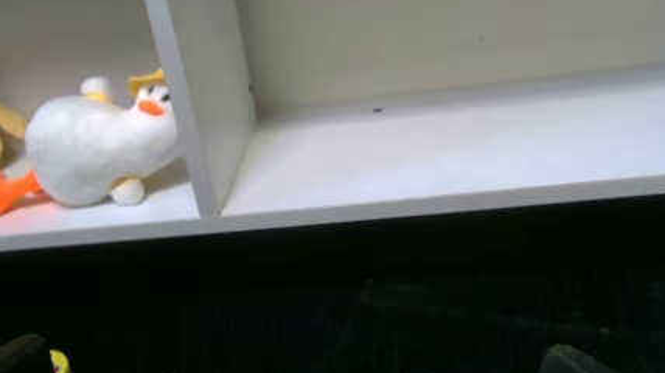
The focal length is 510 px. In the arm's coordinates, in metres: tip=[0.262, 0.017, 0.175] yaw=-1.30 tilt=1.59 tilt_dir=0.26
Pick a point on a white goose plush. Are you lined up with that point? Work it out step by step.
White goose plush: at (97, 142)
Where the gripper would land, going straight down: below the picture
Gap right in the picture: about -0.139 m
Gap up in the picture: about 0.233 m
Picture right, in the arm's axes = (cos(yaw), sin(yaw)) = (cos(-1.30), sin(-1.30)) = (0.267, -0.964)
Picture up, in the arm's axes = (-sin(yaw), cos(yaw)) = (0.964, 0.267)
Move = gap right * picture right + gap up * picture up = -0.139 * (0.267, -0.964) + 0.233 * (0.964, 0.267) = (0.187, 0.196) m
Goal = tip + move = (0.262, 0.017) + (0.187, 0.196) = (0.449, 0.213) m
Length of the move = sqrt(0.187^2 + 0.196^2) = 0.271 m
Lined up (within 0.02 m)? 0.271 >= 0.02, so no
